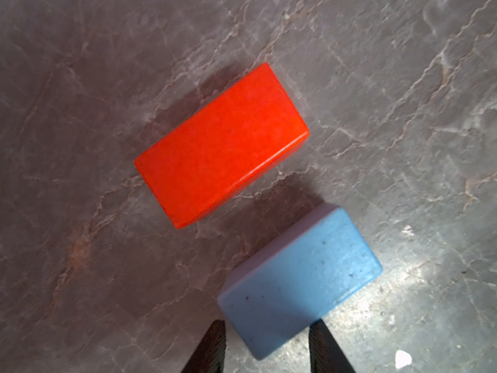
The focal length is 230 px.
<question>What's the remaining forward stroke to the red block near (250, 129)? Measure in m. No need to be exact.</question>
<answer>0.02 m</answer>
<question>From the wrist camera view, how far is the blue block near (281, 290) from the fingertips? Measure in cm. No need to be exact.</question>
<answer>2 cm</answer>
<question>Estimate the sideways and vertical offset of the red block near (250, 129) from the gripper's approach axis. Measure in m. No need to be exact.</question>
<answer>left: 0.01 m and up: 0.07 m</answer>
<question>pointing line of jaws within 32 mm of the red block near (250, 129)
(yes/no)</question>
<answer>no</answer>
